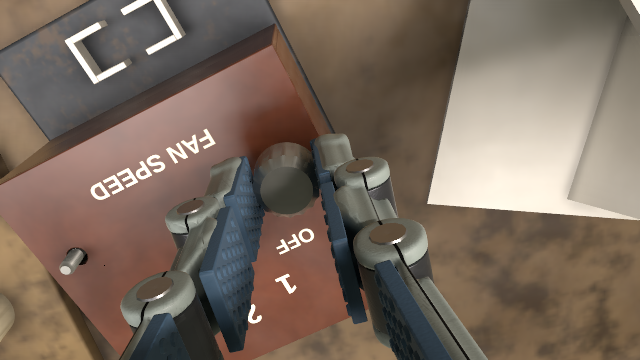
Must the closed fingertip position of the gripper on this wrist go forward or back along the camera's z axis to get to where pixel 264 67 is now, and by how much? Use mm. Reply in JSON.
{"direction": "forward", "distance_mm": 24}

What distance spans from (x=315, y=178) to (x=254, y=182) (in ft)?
0.069

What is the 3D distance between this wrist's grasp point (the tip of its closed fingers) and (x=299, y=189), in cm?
1.0

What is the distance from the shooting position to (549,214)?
31.3cm

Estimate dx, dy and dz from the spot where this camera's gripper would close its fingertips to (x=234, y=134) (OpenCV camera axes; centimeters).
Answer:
(-2.2, -2.5, 3.3)

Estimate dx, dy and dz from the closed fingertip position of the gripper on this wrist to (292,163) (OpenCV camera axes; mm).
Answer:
(2, -13, 6)

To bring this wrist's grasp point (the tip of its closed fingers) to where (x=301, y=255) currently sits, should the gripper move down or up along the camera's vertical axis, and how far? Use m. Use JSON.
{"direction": "down", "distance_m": 0.026}

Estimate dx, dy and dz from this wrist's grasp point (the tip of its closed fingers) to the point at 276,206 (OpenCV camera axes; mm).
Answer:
(-4, 2, 10)

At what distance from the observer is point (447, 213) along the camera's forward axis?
30.8cm

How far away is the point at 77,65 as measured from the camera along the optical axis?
25.4cm

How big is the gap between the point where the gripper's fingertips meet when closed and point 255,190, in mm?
15

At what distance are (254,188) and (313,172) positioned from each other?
0.021m

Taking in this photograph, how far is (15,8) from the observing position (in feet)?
0.819

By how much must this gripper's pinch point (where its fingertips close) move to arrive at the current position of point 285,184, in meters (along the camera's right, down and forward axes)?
(-0.001, -0.006, 0.007)

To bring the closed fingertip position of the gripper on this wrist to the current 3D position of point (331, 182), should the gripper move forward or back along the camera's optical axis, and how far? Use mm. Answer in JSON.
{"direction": "back", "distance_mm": 24}

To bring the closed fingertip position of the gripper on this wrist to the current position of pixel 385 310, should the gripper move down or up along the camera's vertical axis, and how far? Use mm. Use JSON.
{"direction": "down", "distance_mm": 19}

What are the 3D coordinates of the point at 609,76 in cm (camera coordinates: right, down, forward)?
(15.4, -5.5, 27.6)

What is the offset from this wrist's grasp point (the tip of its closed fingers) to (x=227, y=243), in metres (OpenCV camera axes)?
(-0.013, 0.009, -0.036)

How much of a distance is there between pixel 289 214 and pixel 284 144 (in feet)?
0.083

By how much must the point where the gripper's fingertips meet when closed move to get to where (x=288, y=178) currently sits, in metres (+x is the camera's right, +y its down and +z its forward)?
(0.000, -0.008, 0.007)
